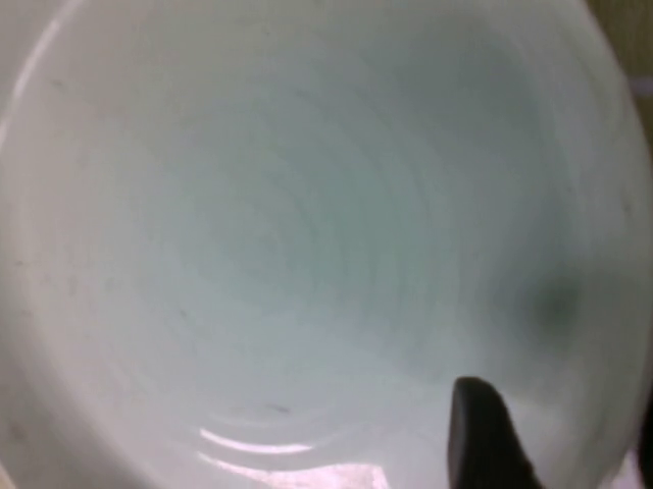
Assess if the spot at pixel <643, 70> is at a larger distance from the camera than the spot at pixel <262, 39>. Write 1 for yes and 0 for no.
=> 0
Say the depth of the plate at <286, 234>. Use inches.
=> The plate at <286, 234> sits about 6.4 inches away.
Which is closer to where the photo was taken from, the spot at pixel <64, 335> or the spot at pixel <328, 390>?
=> The spot at pixel <328, 390>, by the look of it.
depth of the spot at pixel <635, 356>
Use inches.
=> The spot at pixel <635, 356> sits about 5.2 inches away.
